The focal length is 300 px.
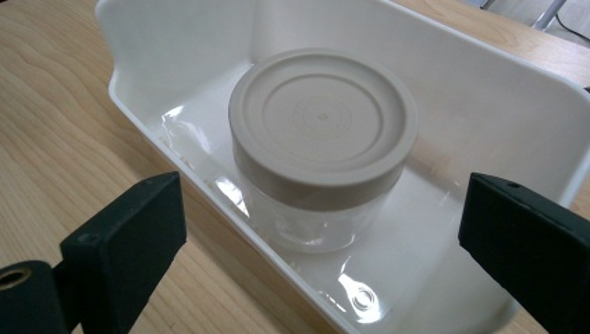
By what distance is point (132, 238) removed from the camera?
67 millimetres

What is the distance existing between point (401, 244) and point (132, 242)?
0.159 meters

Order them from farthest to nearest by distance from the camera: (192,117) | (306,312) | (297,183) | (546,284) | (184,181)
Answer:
1. (192,117)
2. (184,181)
3. (306,312)
4. (297,183)
5. (546,284)

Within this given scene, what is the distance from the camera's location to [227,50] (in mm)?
251

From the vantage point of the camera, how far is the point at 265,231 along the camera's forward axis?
0.179 meters

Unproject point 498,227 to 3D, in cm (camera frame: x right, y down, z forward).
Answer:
(5.3, 1.6, 7.7)

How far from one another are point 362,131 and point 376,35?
0.097 meters

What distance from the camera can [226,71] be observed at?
260mm

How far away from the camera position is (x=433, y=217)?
7.71 inches

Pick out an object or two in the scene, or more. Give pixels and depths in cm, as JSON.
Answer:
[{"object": "bin", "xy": [486, 105], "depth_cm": 16.6}, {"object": "jar", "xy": [323, 131], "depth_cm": 12.6}]

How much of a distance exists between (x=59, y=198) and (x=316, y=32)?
0.213m

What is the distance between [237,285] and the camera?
0.171m

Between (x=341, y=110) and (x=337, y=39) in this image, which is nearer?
(x=341, y=110)

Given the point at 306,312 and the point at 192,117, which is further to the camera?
the point at 192,117

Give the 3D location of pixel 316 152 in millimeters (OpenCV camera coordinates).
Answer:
(9, -6, 119)

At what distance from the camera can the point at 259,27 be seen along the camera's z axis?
25.6 centimetres

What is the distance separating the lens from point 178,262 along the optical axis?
177 millimetres

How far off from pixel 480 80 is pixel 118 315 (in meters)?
0.186
